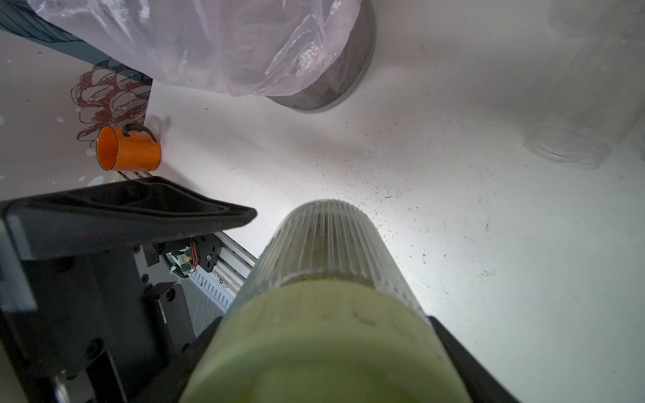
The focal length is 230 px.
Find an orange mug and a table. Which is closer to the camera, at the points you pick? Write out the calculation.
Orange mug: pixel (129, 149), depth ~ 47.0 cm
Table: pixel (454, 226), depth ~ 29.1 cm
Depths: 29.1 < 47.0
Closer to the camera: table
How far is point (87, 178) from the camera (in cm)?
56.5
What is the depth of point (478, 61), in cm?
27.3
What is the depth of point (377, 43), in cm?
32.2
